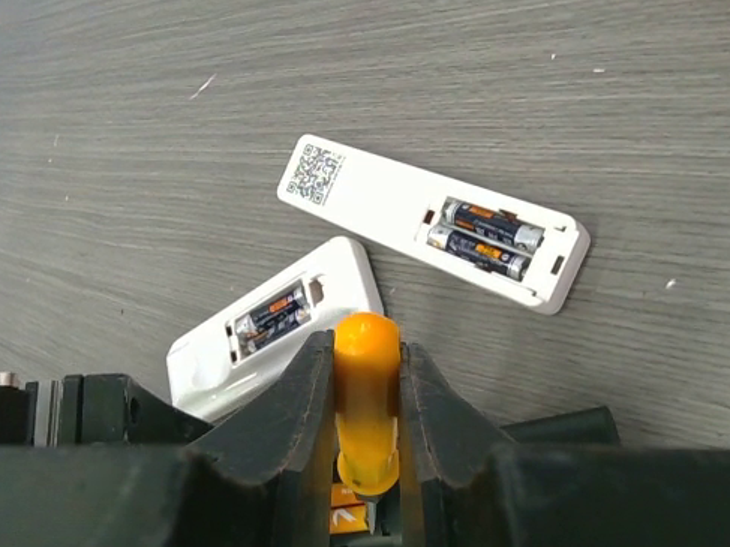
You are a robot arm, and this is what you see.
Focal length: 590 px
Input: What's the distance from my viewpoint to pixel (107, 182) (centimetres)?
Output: about 42.8 centimeters
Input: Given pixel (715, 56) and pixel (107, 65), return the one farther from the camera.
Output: pixel (107, 65)
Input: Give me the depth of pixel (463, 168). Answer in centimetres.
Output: about 25.5 centimeters
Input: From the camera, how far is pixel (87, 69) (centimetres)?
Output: about 48.6 centimeters
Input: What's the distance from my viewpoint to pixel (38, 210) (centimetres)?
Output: about 48.2 centimeters
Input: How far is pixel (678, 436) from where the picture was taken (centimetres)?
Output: about 18.5 centimeters
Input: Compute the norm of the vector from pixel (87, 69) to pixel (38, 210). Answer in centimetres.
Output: about 12.3 centimeters
